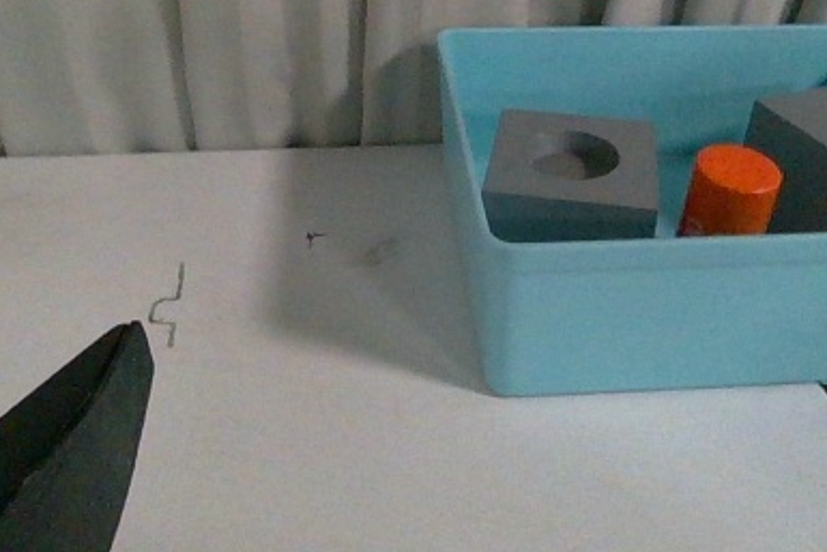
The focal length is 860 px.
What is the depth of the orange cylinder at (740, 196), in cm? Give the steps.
True size ≈ 4.6 cm
Edges: (689, 184), (777, 205)
Size in the image = √((777 - 689)² + (205 - 184)²) = 90 px
Distance = focal length × true size / size in the image = 860 × 4.6 / 90 = 44.0 cm
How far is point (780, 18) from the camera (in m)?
0.615
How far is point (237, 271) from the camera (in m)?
0.520
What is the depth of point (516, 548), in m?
0.367
